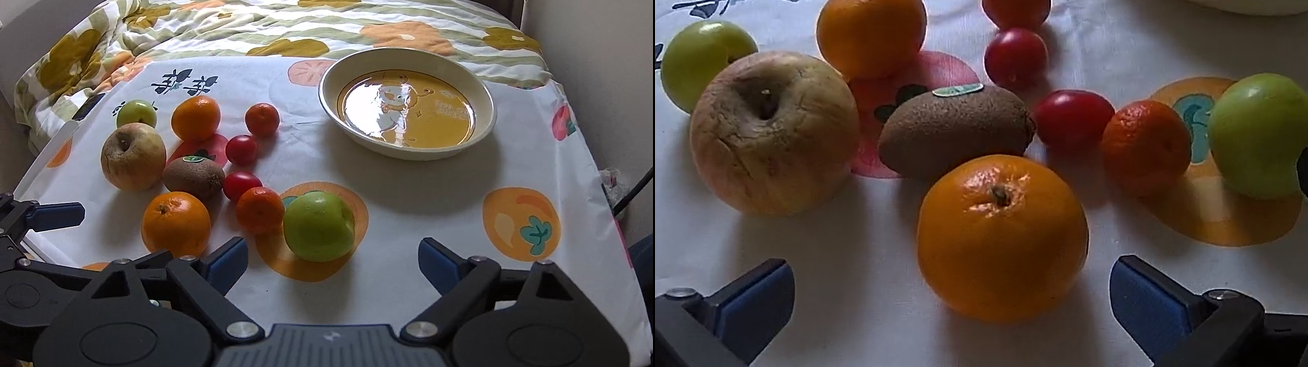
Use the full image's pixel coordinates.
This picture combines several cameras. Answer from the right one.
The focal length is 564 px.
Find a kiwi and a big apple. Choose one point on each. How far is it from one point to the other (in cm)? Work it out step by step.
Kiwi: pixel (953, 131), depth ≈ 22.4 cm
Big apple: pixel (773, 131), depth ≈ 20.8 cm
Gap across the image ≈ 6.9 cm
Depth gap = 22.4 - 20.8 = 1.6 cm
Total distance = √(gap across the image² + depth gap²) = √(6.9² + 1.6²) = 7.1 cm
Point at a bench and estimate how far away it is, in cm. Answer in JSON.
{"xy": [1113, 38], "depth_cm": 29.5}
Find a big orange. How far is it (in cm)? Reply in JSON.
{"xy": [1001, 238], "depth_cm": 17.7}
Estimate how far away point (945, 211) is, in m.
0.188
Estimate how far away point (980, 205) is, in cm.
18.3
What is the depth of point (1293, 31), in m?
0.281
